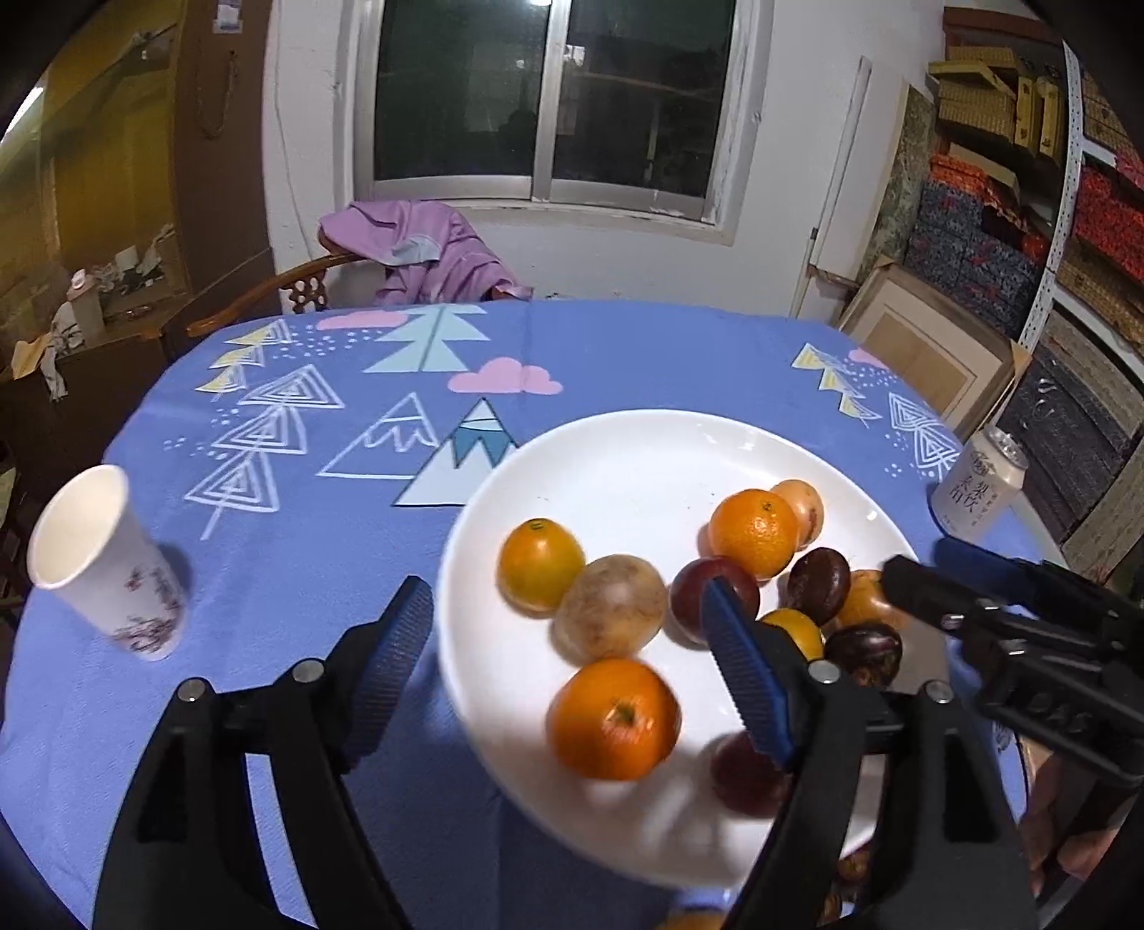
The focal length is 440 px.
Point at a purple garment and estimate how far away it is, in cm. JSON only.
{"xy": [438, 260], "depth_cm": 81.9}
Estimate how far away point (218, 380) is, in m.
0.311
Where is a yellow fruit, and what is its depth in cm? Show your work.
Location: (542, 556)
Edge pixels: (512, 604), (561, 526)
Span in pixels = sqrt((561 - 512)^2 + (604 - 526)^2) = 92 px
Actual span ≈ 3.9 cm
Depth = focal length * actual span / span in pixels = 440 * 3.9 / 92 = 18.7 cm
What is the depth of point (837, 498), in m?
0.240
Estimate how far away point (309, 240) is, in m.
0.991
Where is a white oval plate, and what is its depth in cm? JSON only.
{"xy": [637, 482], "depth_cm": 25.4}
